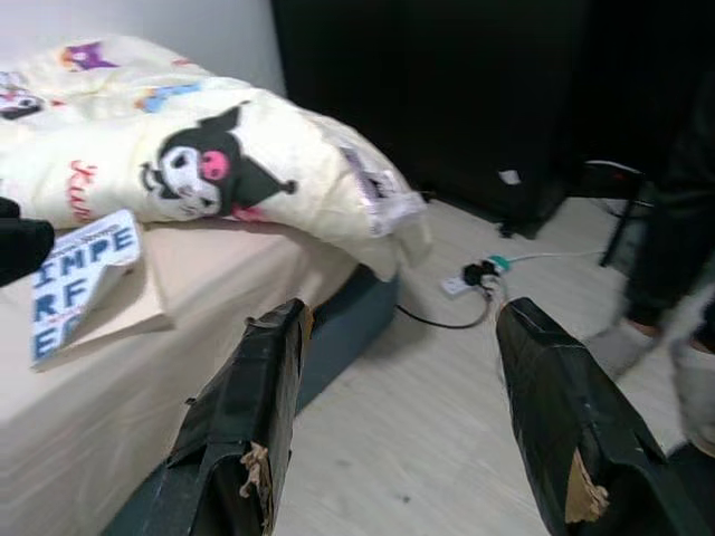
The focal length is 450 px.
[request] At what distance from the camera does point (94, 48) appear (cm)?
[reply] about 104.0 centimeters
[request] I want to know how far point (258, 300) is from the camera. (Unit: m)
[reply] about 0.638 meters
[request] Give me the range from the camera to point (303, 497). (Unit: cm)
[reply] about 80.7 centimeters
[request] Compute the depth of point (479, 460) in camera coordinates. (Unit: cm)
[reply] about 82.9 centimeters
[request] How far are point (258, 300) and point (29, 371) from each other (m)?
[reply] about 0.270 meters
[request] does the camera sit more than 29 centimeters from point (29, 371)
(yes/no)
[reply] yes
